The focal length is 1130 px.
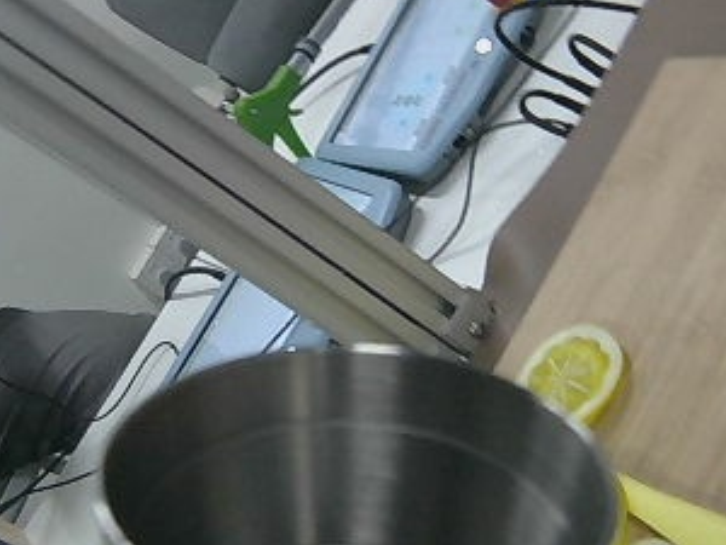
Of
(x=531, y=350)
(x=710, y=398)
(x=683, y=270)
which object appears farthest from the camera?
(x=531, y=350)

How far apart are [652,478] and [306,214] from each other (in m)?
0.208

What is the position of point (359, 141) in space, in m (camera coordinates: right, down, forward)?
(-0.004, -0.126, 1.085)

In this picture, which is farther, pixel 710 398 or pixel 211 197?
pixel 211 197

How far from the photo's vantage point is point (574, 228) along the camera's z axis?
1.997ft

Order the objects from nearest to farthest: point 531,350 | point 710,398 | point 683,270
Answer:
1. point 710,398
2. point 683,270
3. point 531,350

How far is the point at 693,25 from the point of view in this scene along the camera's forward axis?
2.134 ft

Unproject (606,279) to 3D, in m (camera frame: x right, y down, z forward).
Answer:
(0.118, 0.003, 0.570)

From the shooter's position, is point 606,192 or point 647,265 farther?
point 606,192

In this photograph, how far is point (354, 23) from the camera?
1.273 m

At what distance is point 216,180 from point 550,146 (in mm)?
388

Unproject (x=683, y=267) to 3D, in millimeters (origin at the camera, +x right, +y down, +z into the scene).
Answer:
(146, -3, 536)

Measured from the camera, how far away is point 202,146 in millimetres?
545

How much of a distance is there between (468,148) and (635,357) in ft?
1.518

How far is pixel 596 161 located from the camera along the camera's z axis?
25.43 inches

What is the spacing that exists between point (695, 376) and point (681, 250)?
0.233 ft

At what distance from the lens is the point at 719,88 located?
582mm

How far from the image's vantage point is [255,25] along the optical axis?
6.914ft

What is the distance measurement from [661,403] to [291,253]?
7.52 inches

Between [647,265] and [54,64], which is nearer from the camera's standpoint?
[54,64]

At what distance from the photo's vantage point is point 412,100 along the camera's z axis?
1045 mm

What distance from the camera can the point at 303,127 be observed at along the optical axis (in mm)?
1231

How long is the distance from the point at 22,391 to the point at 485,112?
0.758 meters
